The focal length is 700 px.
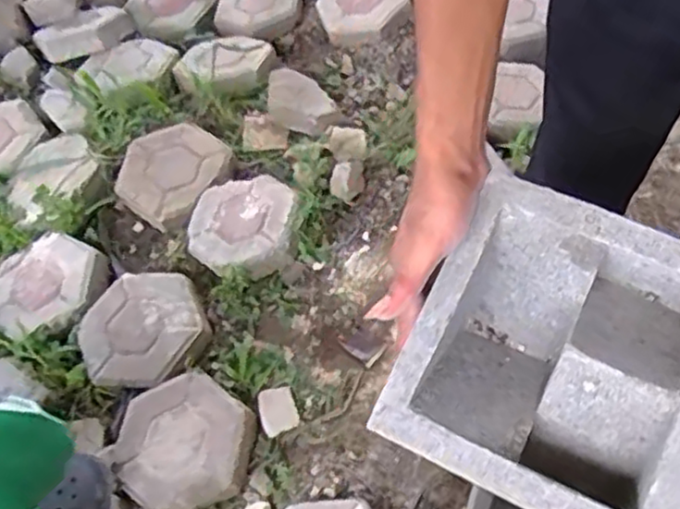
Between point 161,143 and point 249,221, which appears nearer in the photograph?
point 249,221

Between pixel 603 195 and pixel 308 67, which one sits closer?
pixel 603 195

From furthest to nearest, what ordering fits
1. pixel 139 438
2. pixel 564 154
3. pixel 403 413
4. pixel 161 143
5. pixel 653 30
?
1. pixel 161 143
2. pixel 139 438
3. pixel 564 154
4. pixel 653 30
5. pixel 403 413

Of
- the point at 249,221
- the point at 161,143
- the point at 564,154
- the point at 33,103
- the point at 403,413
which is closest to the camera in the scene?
the point at 403,413

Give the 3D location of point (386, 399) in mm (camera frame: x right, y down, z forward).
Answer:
(31, 95, 461)

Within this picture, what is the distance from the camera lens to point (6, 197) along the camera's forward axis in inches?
55.21

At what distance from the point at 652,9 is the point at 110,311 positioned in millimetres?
994

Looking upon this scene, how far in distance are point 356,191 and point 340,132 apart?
15.4 cm

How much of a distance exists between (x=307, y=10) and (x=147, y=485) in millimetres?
1142

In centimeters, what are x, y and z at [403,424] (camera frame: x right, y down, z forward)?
(4.2, 11.0, 45.3)

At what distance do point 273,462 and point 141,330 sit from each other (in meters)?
0.321

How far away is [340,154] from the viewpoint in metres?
1.368

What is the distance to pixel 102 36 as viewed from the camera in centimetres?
165.4

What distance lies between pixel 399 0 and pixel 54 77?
30.87 inches

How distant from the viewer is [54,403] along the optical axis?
1.194 m

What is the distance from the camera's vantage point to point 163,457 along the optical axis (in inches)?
43.82

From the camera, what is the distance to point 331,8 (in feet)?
5.438

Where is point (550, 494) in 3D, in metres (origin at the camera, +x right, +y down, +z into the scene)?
(0.129, 0.147, 0.419)

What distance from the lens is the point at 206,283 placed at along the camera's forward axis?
1.314 m

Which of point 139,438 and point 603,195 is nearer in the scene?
point 603,195

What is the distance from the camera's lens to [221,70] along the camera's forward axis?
1557 mm

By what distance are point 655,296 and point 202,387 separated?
825 millimetres

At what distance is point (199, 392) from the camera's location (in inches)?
45.58
